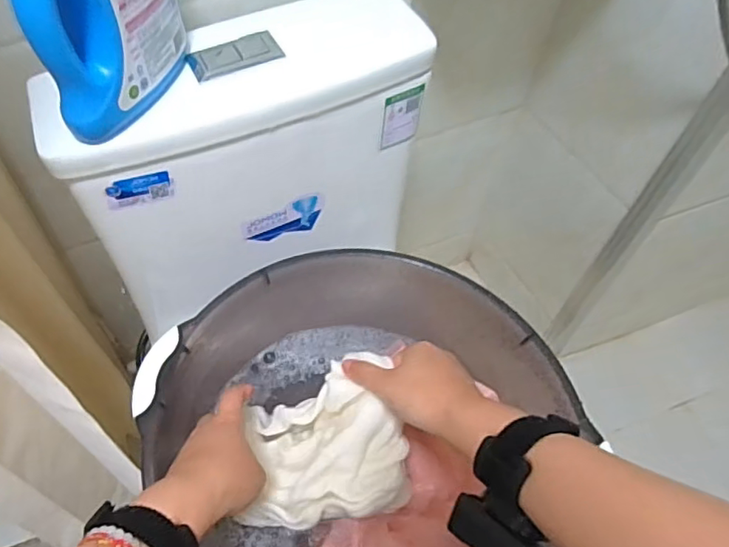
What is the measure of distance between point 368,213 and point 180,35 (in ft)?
1.10

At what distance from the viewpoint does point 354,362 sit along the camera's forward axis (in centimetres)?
50.5

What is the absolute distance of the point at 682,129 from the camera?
2.449ft

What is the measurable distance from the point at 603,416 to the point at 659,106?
1.849 ft

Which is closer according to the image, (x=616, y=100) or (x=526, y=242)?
(x=616, y=100)

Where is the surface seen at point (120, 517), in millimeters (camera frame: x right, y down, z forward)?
(-139, 139, 305)

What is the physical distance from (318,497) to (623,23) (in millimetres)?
678

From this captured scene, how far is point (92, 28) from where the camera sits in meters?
0.38

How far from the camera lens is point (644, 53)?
0.76 meters

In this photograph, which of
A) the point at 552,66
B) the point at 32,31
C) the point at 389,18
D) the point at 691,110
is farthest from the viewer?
the point at 552,66

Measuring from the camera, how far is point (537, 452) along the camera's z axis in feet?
1.17

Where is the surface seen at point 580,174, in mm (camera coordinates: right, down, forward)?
(313, -148, 910)

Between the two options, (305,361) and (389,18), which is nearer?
(389,18)

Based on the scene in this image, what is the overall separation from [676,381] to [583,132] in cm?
50.9

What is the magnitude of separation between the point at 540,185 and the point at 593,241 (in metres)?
0.13

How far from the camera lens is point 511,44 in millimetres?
878

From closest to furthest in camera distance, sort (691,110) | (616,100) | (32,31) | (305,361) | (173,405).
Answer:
(32,31)
(173,405)
(305,361)
(691,110)
(616,100)

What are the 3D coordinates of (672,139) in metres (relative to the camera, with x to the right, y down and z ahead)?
(0.365, -0.163, 0.761)

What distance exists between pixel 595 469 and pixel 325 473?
23.1cm

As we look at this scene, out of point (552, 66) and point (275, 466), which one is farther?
point (552, 66)

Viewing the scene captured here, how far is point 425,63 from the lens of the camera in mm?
540

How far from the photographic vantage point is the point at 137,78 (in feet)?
1.41

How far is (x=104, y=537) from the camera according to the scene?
0.29m
